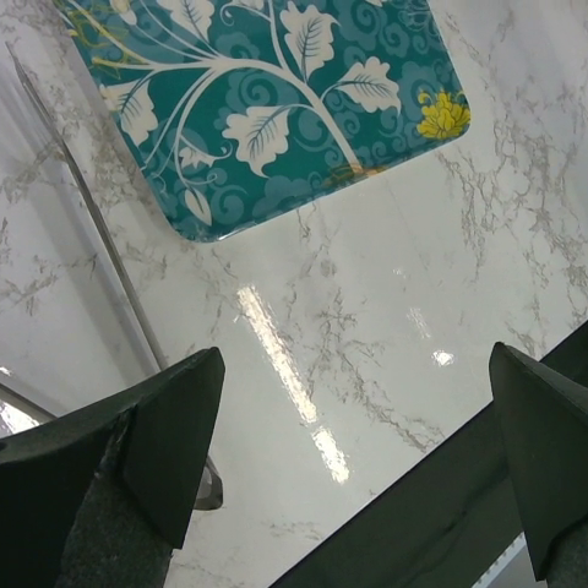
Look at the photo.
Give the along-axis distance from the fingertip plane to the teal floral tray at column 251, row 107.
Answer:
approximately 22.5 cm
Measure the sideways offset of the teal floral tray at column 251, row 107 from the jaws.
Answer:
left by 7.1 cm
